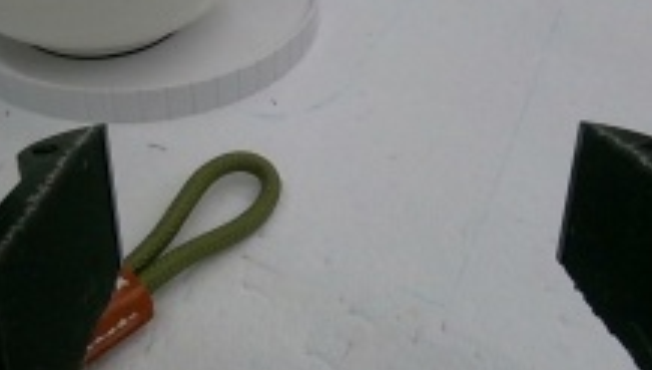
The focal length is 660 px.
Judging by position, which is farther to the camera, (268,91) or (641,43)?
(641,43)

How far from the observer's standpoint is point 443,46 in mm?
306

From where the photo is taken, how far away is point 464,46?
1.010 feet

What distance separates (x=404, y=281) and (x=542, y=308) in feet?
0.142

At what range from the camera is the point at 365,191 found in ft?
0.774

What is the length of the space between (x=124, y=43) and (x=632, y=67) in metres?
0.225

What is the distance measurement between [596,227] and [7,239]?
8.3 cm

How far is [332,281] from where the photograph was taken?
20.6cm

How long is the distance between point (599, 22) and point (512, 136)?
111mm

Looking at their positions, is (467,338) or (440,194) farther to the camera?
(440,194)

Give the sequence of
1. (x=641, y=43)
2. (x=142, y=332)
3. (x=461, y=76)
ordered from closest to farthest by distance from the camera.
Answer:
(x=142, y=332), (x=461, y=76), (x=641, y=43)

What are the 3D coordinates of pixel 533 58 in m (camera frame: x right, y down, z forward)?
(0.094, -0.058, 0.306)

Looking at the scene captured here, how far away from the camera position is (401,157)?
25.0 cm

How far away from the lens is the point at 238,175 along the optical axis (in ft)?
0.772

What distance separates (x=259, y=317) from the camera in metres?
0.194

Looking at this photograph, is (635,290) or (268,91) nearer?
(635,290)

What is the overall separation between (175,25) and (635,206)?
192mm

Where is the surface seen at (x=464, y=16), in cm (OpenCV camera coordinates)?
(6.7, -8.2, 32.6)

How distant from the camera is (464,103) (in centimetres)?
27.7

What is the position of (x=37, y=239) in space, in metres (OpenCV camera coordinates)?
(-0.037, 0.007, 0.081)

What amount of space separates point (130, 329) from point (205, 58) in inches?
4.87

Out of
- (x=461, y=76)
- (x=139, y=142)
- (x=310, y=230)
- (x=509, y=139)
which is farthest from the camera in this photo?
(x=461, y=76)

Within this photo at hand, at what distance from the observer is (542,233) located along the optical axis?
0.751 ft
